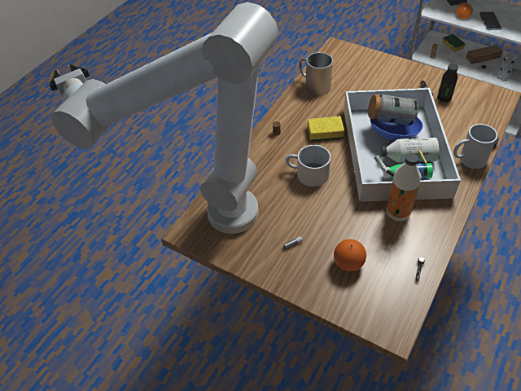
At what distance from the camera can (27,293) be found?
228.0 centimetres

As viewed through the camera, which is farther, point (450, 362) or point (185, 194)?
point (185, 194)

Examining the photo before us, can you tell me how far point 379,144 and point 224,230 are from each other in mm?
554

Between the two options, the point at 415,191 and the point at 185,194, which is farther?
the point at 185,194

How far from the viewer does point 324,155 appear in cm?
156.3

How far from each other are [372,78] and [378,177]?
0.45 metres

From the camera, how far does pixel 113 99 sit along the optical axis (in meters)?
1.13

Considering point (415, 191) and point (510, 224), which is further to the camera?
point (510, 224)

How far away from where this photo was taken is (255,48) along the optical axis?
994 millimetres

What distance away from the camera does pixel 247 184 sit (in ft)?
4.52

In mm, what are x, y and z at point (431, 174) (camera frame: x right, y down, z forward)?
(478, -58, 1523)

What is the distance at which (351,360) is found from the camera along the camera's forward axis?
204.4cm

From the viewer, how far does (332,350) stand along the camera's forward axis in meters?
2.07

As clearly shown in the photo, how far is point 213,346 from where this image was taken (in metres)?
2.10

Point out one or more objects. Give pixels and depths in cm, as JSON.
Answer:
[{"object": "mug", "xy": [317, 76], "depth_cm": 174.1}, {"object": "bottle", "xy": [448, 84], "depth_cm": 170.5}]

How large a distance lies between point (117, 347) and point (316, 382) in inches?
30.35

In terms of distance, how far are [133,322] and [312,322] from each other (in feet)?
2.33

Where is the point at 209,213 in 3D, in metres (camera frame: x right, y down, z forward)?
(-0.136, 0.047, 1.461)
